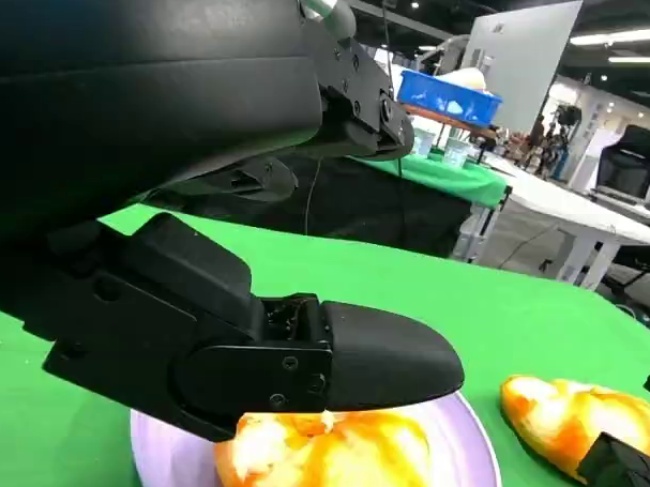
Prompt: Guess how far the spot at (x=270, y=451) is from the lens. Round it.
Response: about 0.18 m

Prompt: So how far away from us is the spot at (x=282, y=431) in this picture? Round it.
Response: about 0.19 m

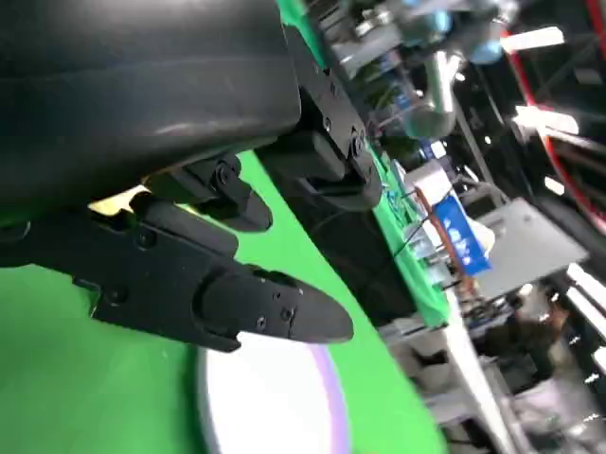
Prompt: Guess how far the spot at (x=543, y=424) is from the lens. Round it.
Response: about 2.26 m

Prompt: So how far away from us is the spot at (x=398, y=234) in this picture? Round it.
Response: about 0.97 m

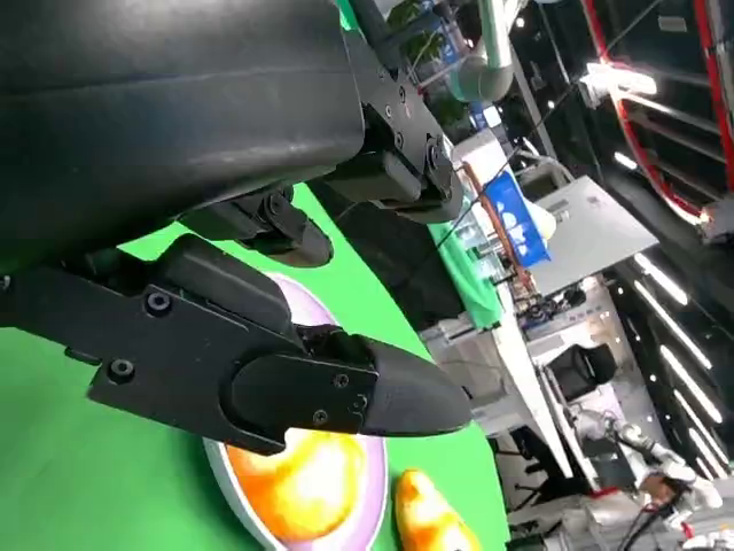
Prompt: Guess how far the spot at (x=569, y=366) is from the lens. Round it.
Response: about 3.31 m

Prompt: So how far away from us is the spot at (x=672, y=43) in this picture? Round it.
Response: about 4.80 m

